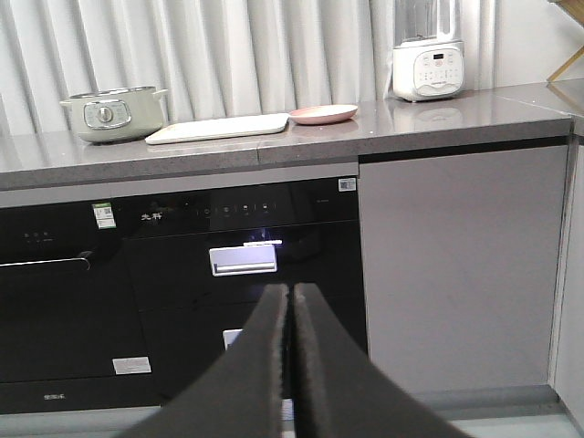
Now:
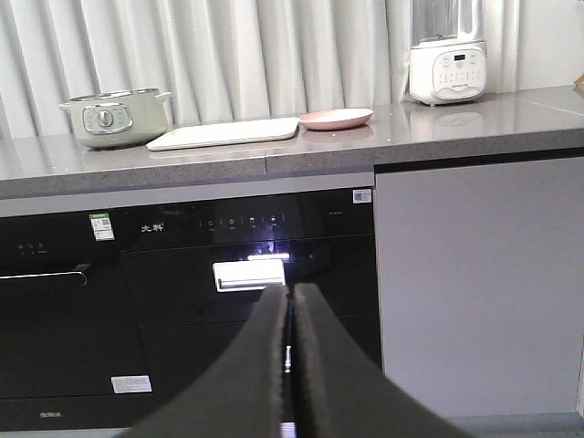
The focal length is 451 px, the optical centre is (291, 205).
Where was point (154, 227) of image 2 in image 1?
[153, 216]
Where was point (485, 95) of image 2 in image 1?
[463, 91]
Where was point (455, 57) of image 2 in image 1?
[434, 56]
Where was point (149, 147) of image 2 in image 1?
[147, 141]
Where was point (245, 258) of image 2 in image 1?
[240, 244]
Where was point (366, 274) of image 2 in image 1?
[352, 257]
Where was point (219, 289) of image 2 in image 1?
[215, 274]
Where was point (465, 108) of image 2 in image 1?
[445, 104]
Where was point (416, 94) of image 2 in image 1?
[399, 91]
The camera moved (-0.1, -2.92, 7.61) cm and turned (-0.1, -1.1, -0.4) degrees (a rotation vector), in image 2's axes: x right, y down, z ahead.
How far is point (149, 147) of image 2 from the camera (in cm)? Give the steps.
In image 1: (147, 141)
Lens distortion: small
Corrected for the turn = (147, 141) rotated by (0.1, 1.1, 0.4) degrees = (157, 140)
Parallax in x = 157 - 149 = 8 px, too small to triangulate
Depth ~ 113.1 cm
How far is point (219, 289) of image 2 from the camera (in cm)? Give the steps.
In image 1: (215, 274)
Lens distortion: small
Corrected for the turn = (215, 274) rotated by (0.1, 1.1, 0.4) degrees = (223, 272)
Parallax in y = 272 - 289 = -17 px
Pixels from centre = 272 - 205 = 67 px
Depth = (focal length * move down - pixels from centre * move ahead) / parallax = (451 * (-2.92) - 67 * 7.61) / (-17) = (-1316.92 - 509.87) / (-17) = -1826.79 / (-17) = 107.5 cm
